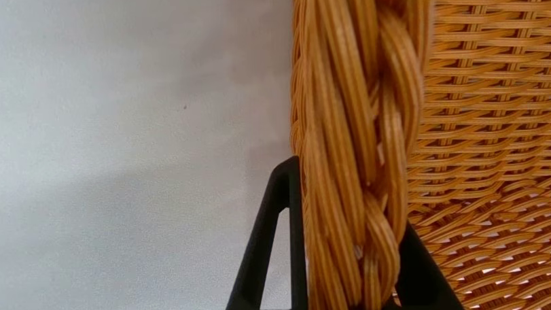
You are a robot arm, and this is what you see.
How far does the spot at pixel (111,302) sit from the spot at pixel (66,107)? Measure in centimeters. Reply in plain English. Somewhere around 7.3 cm.
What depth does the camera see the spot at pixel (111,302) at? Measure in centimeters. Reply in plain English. Maybe 15.8 cm.
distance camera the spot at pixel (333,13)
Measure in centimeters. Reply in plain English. It's 6.3 cm away.
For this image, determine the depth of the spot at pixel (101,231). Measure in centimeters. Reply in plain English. The camera is 14.6 cm from the spot at pixel (101,231).
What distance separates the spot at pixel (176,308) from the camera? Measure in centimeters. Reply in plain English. Around 17.0 cm.
